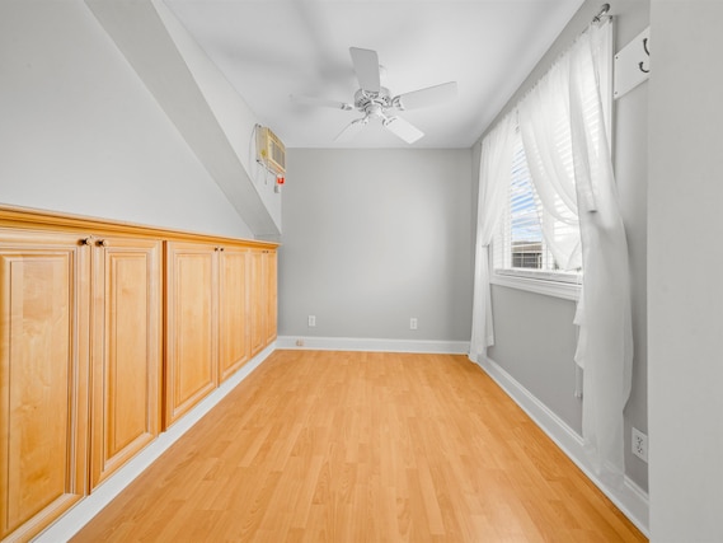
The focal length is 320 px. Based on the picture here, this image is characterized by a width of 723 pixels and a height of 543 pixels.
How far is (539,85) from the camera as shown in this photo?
200 centimetres

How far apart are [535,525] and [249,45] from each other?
2880 mm

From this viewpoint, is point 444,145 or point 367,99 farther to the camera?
point 444,145

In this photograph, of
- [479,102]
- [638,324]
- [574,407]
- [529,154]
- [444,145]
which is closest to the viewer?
[638,324]

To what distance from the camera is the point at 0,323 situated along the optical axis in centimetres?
93

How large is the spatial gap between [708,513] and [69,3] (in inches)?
111

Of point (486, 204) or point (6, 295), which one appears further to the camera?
point (486, 204)

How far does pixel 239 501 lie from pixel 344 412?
0.89 m

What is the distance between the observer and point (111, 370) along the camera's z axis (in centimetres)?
133

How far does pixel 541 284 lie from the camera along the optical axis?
2048 mm

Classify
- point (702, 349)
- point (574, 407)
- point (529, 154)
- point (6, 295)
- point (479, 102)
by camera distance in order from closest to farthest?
point (702, 349)
point (6, 295)
point (574, 407)
point (529, 154)
point (479, 102)

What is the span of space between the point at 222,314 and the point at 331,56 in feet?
6.15

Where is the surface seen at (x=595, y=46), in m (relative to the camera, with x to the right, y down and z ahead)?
(1.09, -1.04, 1.47)

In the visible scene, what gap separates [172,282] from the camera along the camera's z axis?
172 cm

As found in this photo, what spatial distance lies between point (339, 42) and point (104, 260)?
1.73 metres

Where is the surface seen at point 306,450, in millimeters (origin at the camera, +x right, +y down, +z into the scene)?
(-291, 963, 1737)

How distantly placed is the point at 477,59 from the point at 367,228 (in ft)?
6.42

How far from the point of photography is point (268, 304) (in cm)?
329

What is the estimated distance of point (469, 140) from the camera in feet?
11.2

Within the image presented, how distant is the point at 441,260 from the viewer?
3648mm

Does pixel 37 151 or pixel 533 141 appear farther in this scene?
pixel 533 141

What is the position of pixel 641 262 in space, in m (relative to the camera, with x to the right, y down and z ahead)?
(1.13, -0.04, 1.27)

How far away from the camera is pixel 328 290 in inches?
147
